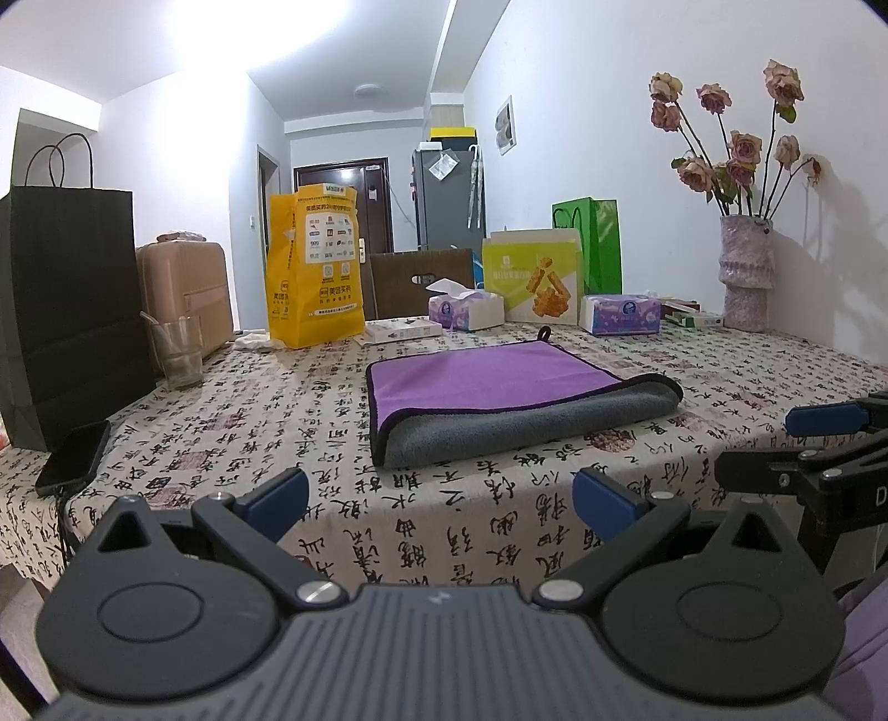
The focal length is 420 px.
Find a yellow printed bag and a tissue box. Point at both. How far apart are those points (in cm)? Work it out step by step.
Yellow printed bag: at (312, 276), depth ≈ 72.7 cm
Tissue box: at (464, 309), depth ≈ 78.7 cm
Offset in the image plane ≈ 28.6 cm
Depth offset = 78.7 − 72.7 = 6.0 cm
Distance = √(offset in the image plane² + depth offset²) = √(28.6² + 6.0²) = 29.2 cm
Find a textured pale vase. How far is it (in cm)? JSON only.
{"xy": [747, 251], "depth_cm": 63.5}
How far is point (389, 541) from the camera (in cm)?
25.9
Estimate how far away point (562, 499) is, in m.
0.271
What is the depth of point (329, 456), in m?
0.333
